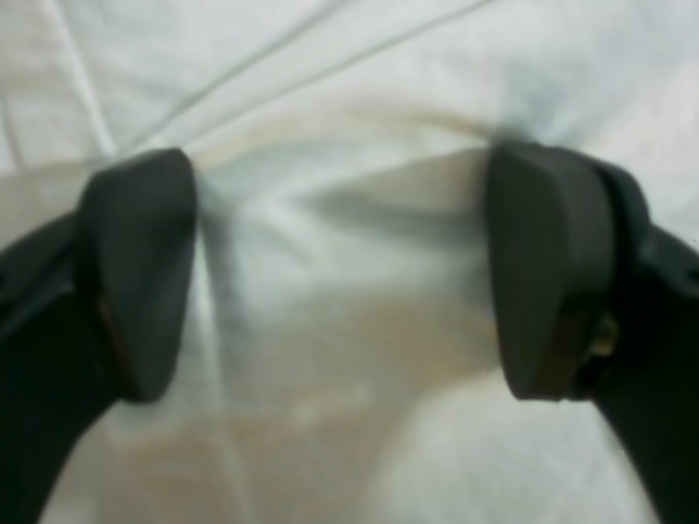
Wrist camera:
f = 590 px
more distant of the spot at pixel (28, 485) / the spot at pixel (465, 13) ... The spot at pixel (465, 13).
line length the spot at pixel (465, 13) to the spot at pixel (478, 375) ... 7.6 centimeters.
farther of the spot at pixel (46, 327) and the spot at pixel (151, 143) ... The spot at pixel (151, 143).
